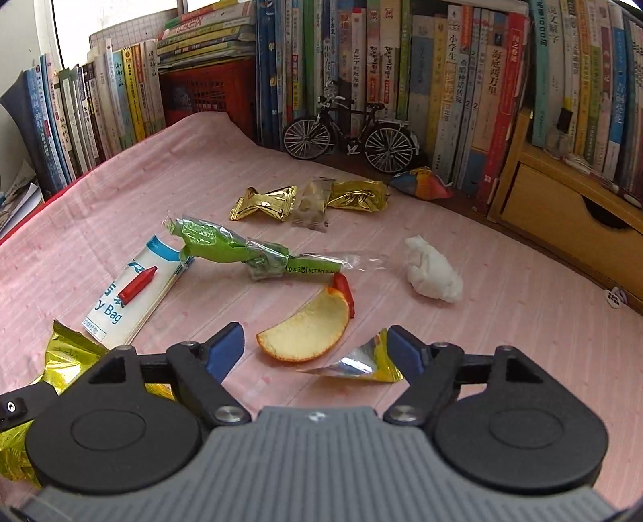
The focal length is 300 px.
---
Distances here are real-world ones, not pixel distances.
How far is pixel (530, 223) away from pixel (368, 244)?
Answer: 19.2 cm
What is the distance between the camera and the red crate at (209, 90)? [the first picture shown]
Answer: 43.2 cm
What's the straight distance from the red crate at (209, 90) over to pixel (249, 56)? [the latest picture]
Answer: 10.4 cm
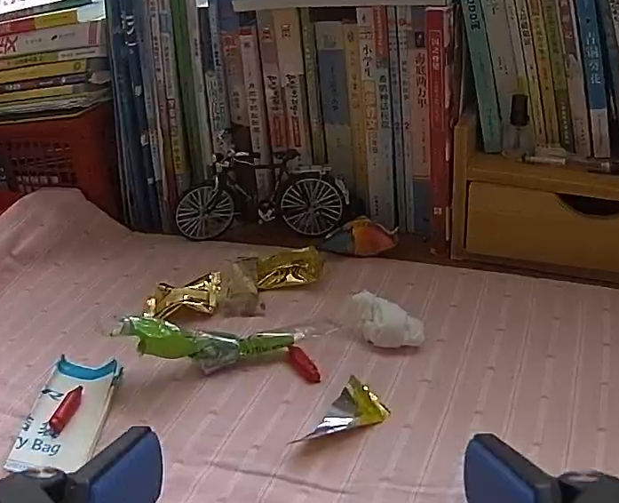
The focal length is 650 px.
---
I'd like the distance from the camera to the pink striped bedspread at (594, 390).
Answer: 45.2 cm
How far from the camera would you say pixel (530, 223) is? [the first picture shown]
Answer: 27.3 cm
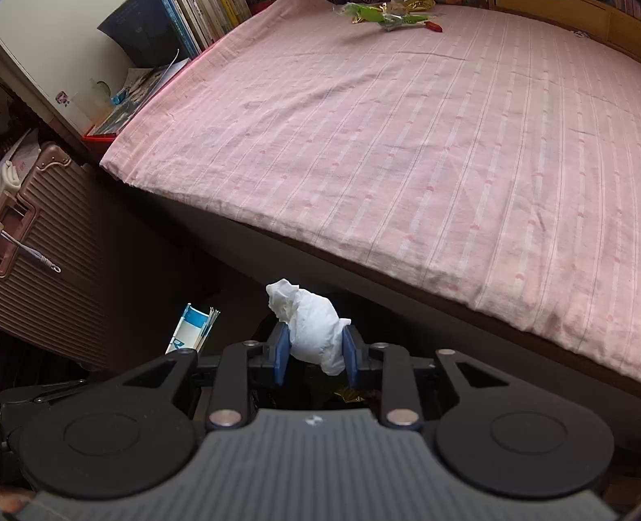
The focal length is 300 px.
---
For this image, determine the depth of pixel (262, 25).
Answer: 49.8 cm
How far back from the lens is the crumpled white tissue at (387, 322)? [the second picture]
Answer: 51.1 cm
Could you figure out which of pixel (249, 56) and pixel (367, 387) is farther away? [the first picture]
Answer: Pixel (249, 56)
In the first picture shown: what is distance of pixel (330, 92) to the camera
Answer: 36.3 cm
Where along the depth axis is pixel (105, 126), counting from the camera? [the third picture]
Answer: 48.3 cm
